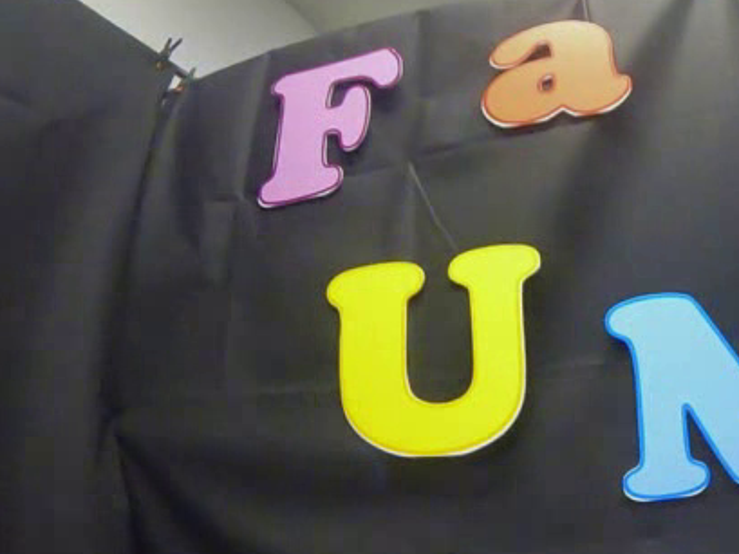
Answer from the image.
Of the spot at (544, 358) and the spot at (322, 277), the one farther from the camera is the spot at (322, 277).
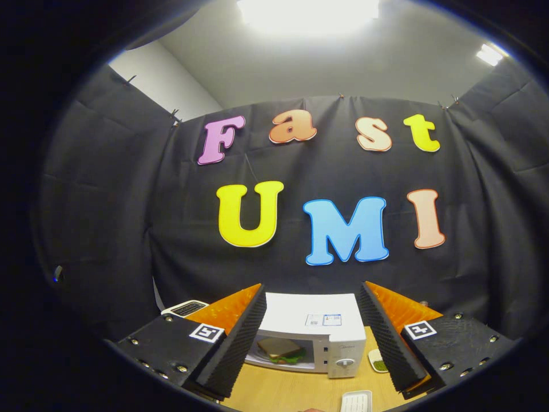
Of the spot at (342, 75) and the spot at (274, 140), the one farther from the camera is the spot at (342, 75).
